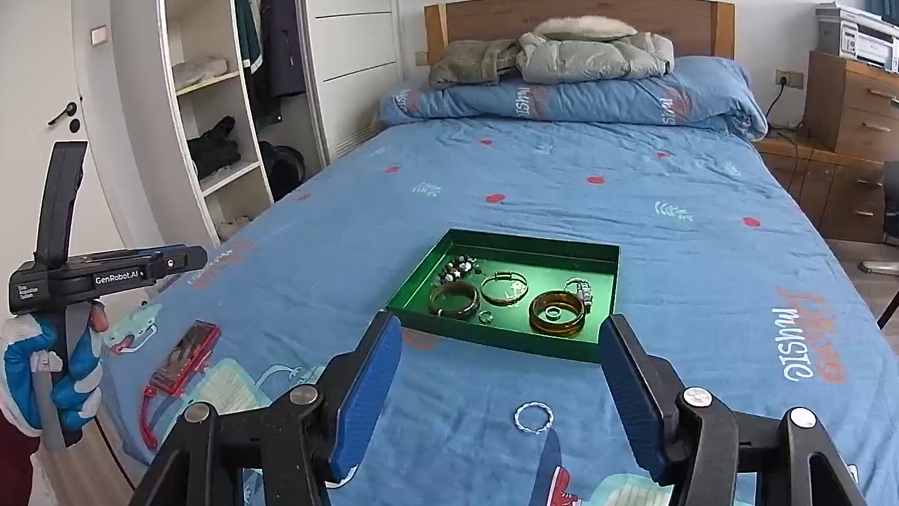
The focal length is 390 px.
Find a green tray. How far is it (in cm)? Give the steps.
Position in the image: (541, 261)
Edge pixels: (410, 275), (613, 305)
Size in pixels = √((613 − 410)² + (305 − 275)²) = 205 px
Actual size ≈ 30.5 cm
Depth = focal length × actual size / size in pixels = 390 × 30.5 / 205 = 58.0 cm
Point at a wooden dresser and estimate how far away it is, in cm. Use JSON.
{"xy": [827, 165], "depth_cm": 122.9}
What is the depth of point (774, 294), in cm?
49.2
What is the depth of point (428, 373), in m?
0.440
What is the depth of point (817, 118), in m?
1.352
